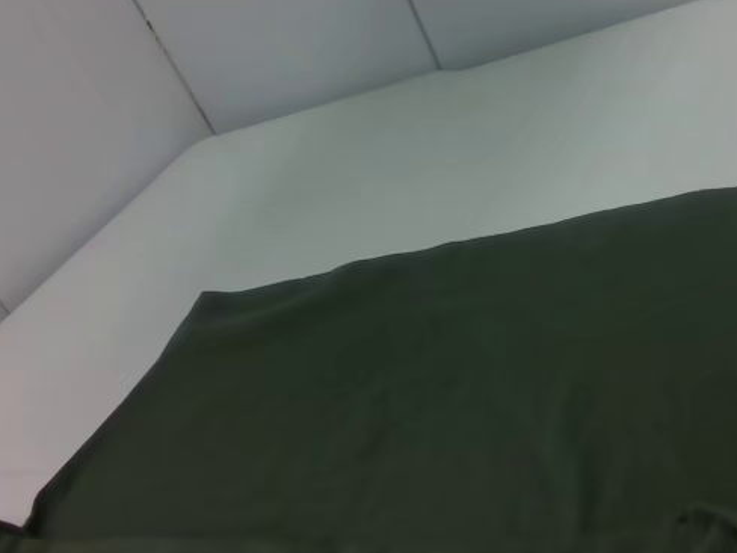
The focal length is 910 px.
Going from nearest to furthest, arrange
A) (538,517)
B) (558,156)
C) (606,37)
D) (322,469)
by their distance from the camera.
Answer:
(538,517)
(322,469)
(558,156)
(606,37)

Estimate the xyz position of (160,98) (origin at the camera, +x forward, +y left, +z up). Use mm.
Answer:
(1194, 267, 229)

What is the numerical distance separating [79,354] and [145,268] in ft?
0.45

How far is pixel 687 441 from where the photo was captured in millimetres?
402

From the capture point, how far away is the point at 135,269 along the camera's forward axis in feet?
3.11

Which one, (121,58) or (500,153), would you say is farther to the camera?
(121,58)

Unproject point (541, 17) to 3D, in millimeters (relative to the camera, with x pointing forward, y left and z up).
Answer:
(927, -177, 266)

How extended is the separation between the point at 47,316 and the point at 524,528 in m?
0.67

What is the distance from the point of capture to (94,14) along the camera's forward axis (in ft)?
3.68

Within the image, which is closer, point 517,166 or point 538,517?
point 538,517

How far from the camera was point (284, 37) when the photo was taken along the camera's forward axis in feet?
3.57

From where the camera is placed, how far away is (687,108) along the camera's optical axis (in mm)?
676

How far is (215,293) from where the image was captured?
2.614 feet

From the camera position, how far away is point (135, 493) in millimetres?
589

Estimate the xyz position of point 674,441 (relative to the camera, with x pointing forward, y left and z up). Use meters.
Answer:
(0.406, -0.136, -0.074)

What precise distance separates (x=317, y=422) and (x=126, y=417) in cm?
19.1

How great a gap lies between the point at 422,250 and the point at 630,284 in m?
0.20

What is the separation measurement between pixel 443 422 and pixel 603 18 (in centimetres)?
55.8

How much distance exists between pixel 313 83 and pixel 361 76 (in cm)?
7.1

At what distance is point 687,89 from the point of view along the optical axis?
27.57 inches

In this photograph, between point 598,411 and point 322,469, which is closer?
point 598,411

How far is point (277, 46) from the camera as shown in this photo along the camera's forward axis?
1100mm

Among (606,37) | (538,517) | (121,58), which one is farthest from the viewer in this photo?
(121,58)
